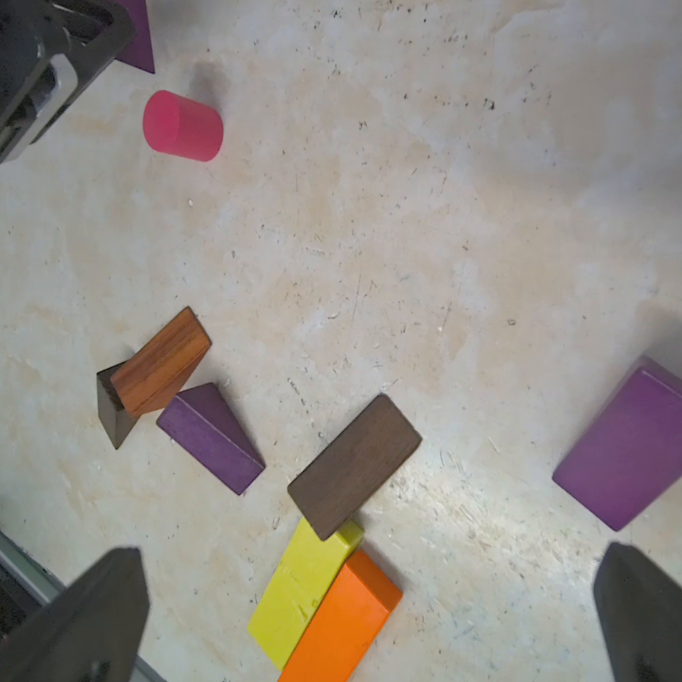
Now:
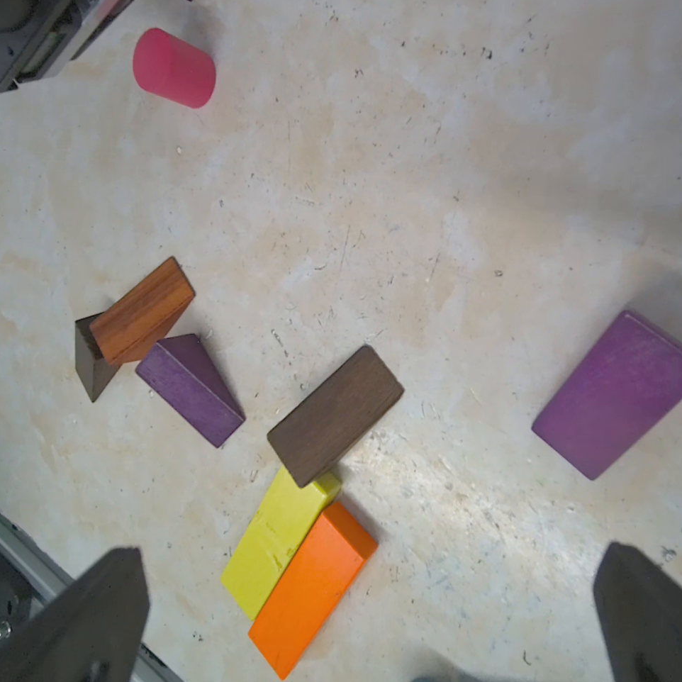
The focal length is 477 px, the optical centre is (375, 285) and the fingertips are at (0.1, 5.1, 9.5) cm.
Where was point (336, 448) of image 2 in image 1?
[356, 499]
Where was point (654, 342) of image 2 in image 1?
[673, 398]
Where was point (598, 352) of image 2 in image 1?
[617, 403]
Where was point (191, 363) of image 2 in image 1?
[210, 414]
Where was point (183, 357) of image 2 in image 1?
[202, 409]
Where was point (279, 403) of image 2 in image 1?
[298, 451]
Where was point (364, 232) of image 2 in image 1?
[374, 282]
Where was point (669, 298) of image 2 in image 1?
out of view
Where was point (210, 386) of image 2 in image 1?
[230, 436]
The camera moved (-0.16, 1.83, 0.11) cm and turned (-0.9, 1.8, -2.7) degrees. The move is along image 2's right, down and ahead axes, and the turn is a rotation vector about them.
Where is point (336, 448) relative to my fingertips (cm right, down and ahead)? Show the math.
In image 1: (356, 499)
Lens distortion: small, but non-square pixels can throw off triangulation
Estimated depth ≈ 22.2 cm
Right of the camera ≈ -1.8 cm
Down from the camera ≈ 7.1 cm
Offset = (right, down, depth) - fingertips = (-1.8, 7.1, 22.2) - (0.1, 5.1, 9.5) = (-1.9, 2.0, 12.7) cm
Between the fingers? no
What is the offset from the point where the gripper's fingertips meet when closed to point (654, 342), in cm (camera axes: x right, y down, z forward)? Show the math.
In image 1: (673, 398)
Lens distortion: small
With the camera's turn undone = (673, 398) rotated by (0.9, -1.8, 2.7) degrees = (646, 401)
Disparity in y = 401 - 342 = 59 px
Pixels from centre = 401 - 285 = 116 px
Depth = (focal length * move down - pixels from centre * move ahead) / disparity = (477 * 1.83 - 116 * 0.11) / 59 = (872.91 - 12.76) / 59 = 860.15 / 59 = 14.6 cm
Right of the camera ≈ 8.6 cm
Down from the camera ≈ 1.6 cm
Offset = (right, down, depth) - fingertips = (8.6, 1.6, 14.6) - (0.1, 5.1, 9.5) = (8.5, -3.5, 5.1) cm
Between the fingers? no
